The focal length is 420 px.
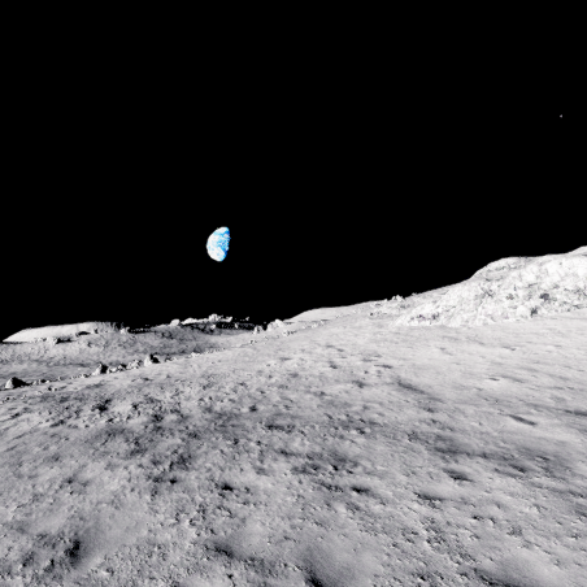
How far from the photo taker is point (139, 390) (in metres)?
23.4

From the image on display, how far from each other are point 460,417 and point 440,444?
6.51 feet

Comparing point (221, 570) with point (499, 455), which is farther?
point (499, 455)

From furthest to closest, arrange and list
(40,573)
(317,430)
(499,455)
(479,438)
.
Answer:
(317,430), (479,438), (499,455), (40,573)

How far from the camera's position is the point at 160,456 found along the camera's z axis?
10816 millimetres

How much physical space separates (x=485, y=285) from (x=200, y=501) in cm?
2041

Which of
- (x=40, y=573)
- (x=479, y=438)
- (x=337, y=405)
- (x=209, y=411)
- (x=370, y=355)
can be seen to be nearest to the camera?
(x=40, y=573)

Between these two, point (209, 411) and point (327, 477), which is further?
point (209, 411)

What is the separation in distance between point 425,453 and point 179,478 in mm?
5707

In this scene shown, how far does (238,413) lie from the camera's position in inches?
580

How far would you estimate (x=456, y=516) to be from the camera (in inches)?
289

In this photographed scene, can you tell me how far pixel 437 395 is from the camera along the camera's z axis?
46.9ft

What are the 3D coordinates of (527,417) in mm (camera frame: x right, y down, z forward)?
(6022, 3305, 11467)

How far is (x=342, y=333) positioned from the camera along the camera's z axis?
101 ft

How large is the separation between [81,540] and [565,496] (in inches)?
336

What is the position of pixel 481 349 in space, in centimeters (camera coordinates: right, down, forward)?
(803, 258, 1901)

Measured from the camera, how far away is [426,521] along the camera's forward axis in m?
7.26

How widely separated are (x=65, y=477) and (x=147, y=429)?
406 cm

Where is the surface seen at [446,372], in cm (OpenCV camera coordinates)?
(582, 316, 1682)

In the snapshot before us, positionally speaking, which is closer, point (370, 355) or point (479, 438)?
point (479, 438)

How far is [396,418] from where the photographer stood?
12408 millimetres

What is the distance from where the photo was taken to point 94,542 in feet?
22.4

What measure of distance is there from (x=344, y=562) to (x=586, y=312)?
19.3 meters
